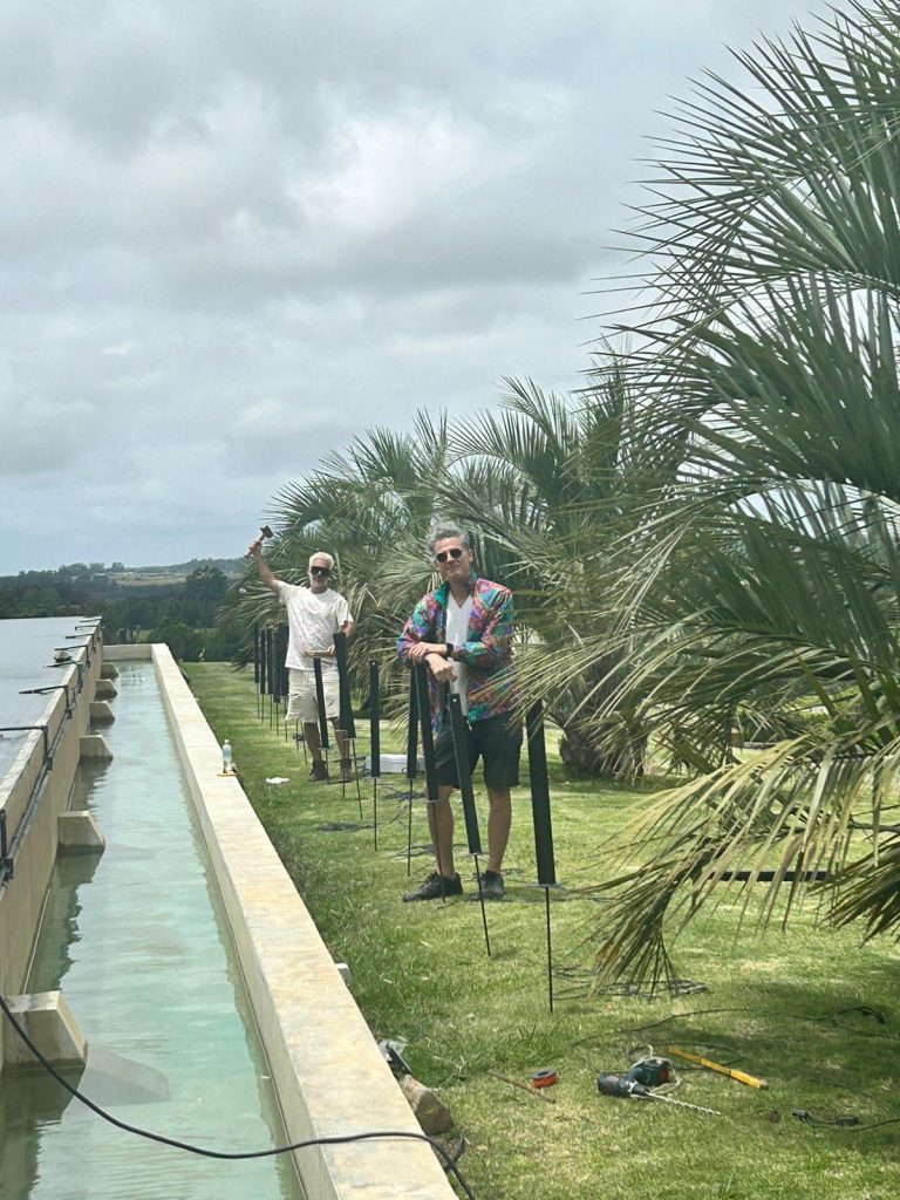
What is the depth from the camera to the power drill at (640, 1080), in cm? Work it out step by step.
Opposite edges: (600, 1094), (672, 1066)
True size parallel to the image plane ≈ 22.1 cm
Size in the image = √((672 - 600)² + (1094 - 1066)²) = 77 px
Focal length ≈ 1550 px
Distance = focal length × true size / size in the image = 1550 × 22.1 / 77 = 444.9 cm
